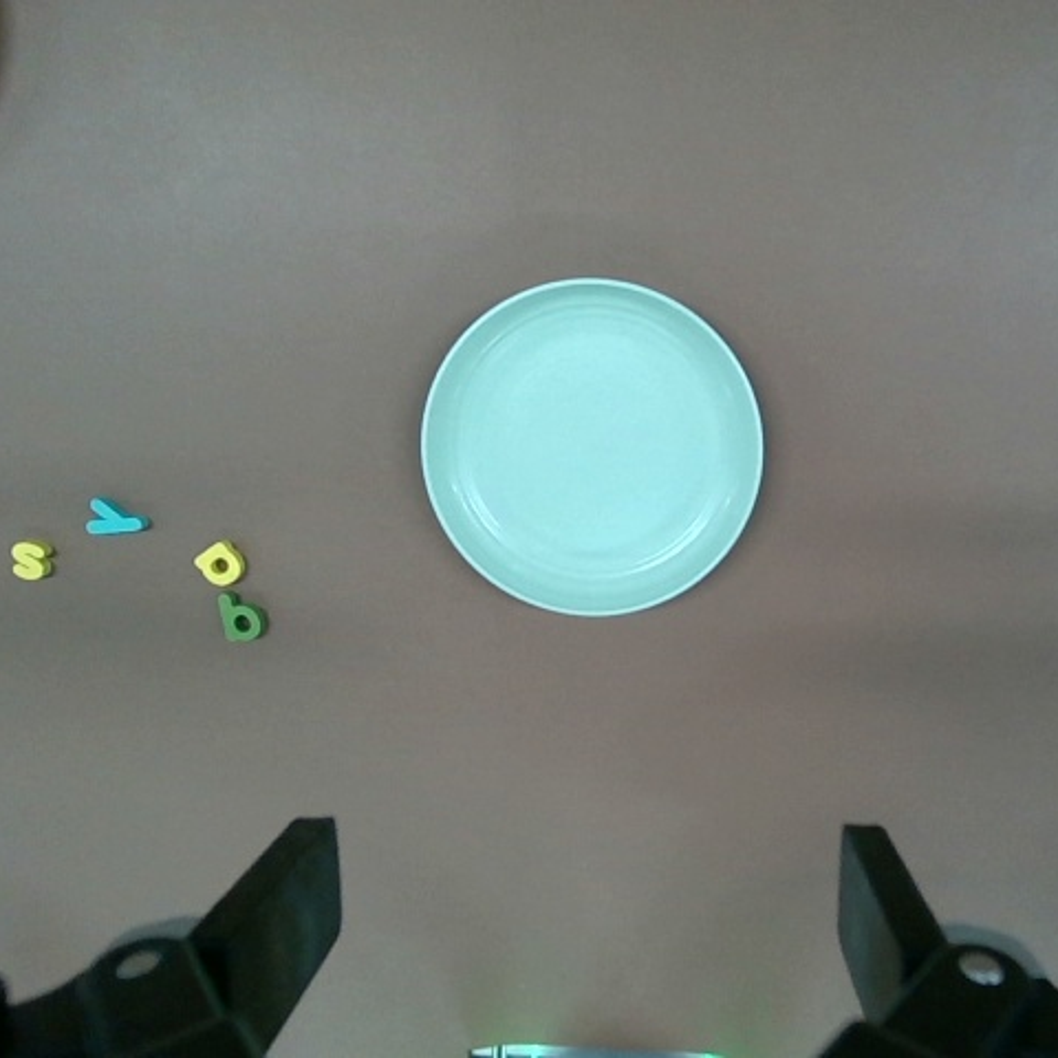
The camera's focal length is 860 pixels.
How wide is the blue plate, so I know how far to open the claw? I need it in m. 0.198
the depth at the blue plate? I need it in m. 0.514
